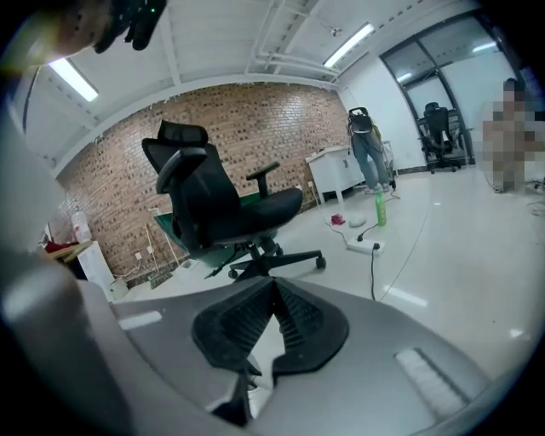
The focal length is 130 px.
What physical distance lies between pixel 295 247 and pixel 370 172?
1.483 meters

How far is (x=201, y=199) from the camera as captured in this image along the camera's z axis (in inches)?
24.64

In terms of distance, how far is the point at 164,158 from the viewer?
519 mm

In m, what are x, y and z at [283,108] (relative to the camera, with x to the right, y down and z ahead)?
(0.147, -1.828, 1.827)

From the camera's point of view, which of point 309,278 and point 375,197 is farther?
point 375,197

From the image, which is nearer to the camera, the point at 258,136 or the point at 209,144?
the point at 209,144

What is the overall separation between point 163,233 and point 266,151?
182.8 centimetres

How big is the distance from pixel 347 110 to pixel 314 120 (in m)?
1.270

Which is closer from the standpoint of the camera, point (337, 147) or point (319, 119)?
point (337, 147)

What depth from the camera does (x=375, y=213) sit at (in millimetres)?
1010

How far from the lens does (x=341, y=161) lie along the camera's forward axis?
1728 mm

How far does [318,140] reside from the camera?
6.926ft

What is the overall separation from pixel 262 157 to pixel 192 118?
117.7cm

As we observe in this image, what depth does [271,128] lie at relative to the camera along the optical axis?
5.823 feet

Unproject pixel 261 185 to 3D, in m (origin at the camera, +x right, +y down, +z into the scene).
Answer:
(-0.092, -0.193, 0.809)

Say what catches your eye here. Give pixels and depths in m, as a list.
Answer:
- office chair [221,204]: 0.737 m

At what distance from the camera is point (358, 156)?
1445 millimetres

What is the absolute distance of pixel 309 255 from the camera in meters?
0.656
